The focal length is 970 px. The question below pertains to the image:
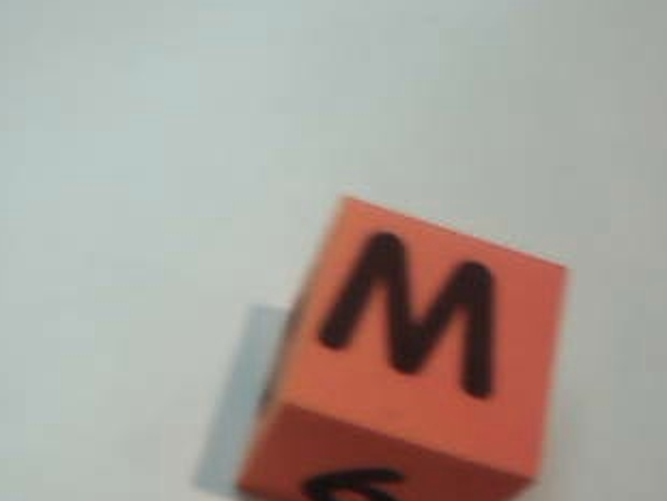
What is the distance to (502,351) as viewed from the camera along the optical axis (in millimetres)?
201

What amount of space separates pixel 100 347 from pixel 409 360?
0.081m

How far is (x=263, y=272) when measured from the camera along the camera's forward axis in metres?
0.257

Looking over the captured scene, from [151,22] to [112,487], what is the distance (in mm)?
145

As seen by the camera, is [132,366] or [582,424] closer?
[132,366]

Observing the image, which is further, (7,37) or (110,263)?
(7,37)

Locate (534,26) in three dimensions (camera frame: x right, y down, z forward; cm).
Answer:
(6.4, -7.1, 33.4)

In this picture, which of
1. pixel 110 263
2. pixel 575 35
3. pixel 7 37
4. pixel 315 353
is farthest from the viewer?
pixel 575 35

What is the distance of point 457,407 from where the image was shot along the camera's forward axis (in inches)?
7.53

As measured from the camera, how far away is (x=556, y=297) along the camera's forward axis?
0.212 meters

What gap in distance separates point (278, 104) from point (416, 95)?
4.3 centimetres

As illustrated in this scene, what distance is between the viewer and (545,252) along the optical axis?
28.4 centimetres

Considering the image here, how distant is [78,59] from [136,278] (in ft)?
0.243

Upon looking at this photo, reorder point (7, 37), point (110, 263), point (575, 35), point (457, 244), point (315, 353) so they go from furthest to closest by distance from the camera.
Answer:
point (575, 35), point (7, 37), point (110, 263), point (457, 244), point (315, 353)

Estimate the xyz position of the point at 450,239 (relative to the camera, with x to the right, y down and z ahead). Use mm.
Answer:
(25, -2, 215)

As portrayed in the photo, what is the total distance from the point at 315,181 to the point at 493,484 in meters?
0.113

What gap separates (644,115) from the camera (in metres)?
0.324

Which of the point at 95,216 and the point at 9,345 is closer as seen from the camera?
the point at 9,345

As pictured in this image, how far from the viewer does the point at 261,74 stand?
293 mm

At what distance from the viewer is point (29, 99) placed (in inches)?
10.51

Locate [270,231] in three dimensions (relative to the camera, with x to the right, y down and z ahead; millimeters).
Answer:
(-17, -5, 264)

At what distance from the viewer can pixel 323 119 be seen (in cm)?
29.0

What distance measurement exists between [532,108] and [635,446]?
110 mm
